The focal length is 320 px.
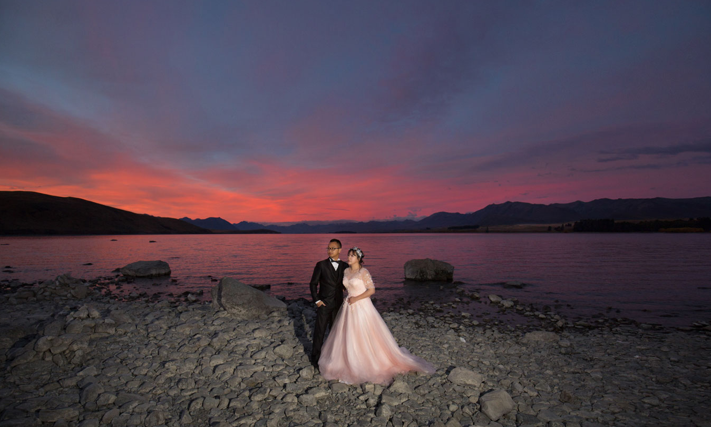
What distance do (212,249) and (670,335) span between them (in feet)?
264

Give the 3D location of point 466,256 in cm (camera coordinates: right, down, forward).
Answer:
(1943, 757, 5467)

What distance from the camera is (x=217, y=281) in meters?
30.5

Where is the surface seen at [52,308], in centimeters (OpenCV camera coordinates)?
(-1483, 470, 1656)

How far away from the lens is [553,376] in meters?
8.89

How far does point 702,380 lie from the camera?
8.54m

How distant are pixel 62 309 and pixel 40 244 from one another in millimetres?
88147

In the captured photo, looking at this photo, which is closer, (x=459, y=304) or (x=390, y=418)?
(x=390, y=418)

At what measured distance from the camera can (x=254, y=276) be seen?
33549 mm

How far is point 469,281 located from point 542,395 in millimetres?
22095

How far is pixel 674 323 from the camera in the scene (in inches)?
601

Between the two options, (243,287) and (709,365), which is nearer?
(709,365)

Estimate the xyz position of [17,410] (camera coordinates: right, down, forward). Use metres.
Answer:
(-6.85, 4.02, 6.94)

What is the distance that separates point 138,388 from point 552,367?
446 inches

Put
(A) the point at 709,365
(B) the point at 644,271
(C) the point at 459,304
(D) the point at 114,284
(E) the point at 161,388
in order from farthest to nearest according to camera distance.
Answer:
(B) the point at 644,271 → (D) the point at 114,284 → (C) the point at 459,304 → (A) the point at 709,365 → (E) the point at 161,388

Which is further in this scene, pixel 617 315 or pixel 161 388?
pixel 617 315

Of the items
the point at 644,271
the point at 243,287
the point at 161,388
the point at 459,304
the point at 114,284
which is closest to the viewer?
the point at 161,388

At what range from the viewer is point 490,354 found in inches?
417

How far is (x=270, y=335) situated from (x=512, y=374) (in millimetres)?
7984

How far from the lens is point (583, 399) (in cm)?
756

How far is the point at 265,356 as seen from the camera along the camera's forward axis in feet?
32.5

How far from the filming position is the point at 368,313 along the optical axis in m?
8.40

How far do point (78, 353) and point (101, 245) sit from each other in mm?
89145
